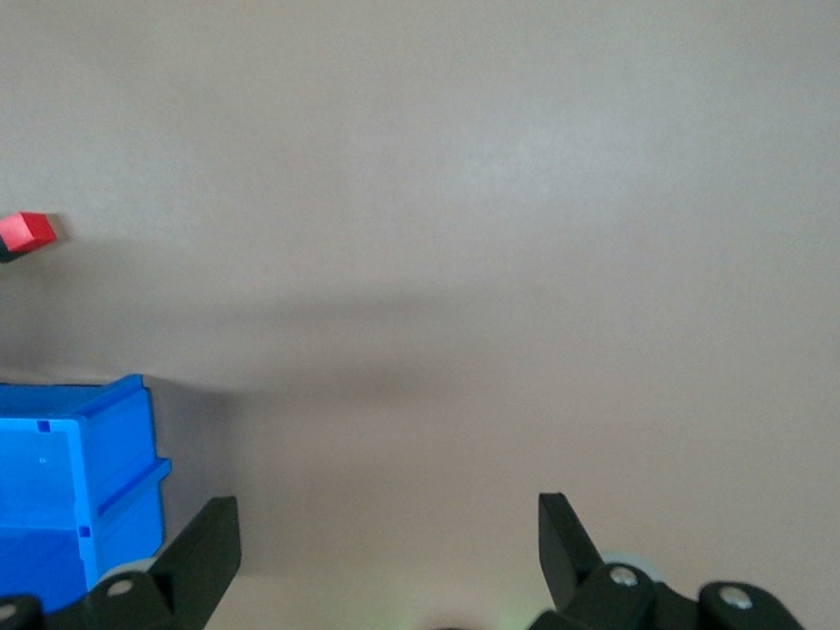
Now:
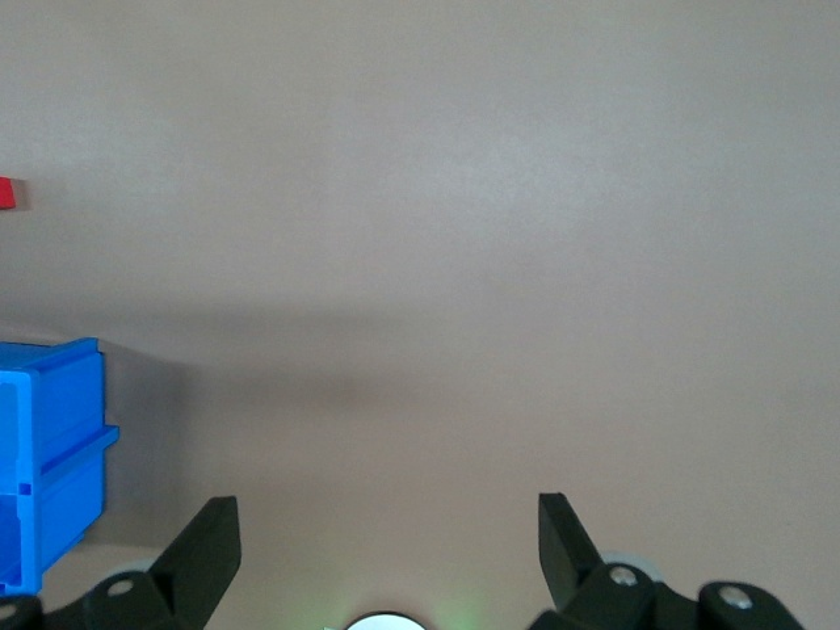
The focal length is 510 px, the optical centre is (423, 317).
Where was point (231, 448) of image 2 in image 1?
[280, 473]
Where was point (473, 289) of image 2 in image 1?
[512, 294]
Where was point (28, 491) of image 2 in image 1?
[87, 533]
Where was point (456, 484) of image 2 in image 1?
[510, 497]
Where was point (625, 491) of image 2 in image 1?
[693, 495]
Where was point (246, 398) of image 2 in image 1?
[289, 422]
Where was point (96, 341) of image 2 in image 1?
[141, 377]
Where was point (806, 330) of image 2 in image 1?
out of view
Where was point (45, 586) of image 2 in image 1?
hidden
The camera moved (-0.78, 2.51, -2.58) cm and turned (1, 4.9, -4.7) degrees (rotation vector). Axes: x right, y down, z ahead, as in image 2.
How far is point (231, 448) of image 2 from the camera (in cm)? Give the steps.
Same point in image 1: (280, 473)
Lens distortion: small
Without the rotation = (280, 473) rotated by (-1, -4.9, 4.7) degrees = (218, 473)
Shift in y = 473 − 448 = 25 px
Pixels from centre = 473 − 317 = 156 px
Depth = (focal length × move down − pixels from centre × move ahead) ÷ shift = (510 × 2.51 − 156 × (-2.58)) ÷ 25 = (1280.1 − (-402.48)) ÷ 25 = 1682.58 ÷ 25 = 67.3 cm
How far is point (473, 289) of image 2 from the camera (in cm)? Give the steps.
Same point in image 1: (512, 294)
Lens distortion: small
Without the rotation = (512, 294) rotated by (-1, -4.9, 4.7) degrees = (469, 309)
Shift in y = 309 − 289 = 20 px
Pixels from centre = 309 − 317 = -8 px
Depth = (focal length × move down − pixels from centre × move ahead) ÷ shift = (510 × 2.51 − (-8) × (-2.58)) ÷ 20 = (1280.1 − 20.64) ÷ 20 = 1259.46 ÷ 20 = 63.0 cm
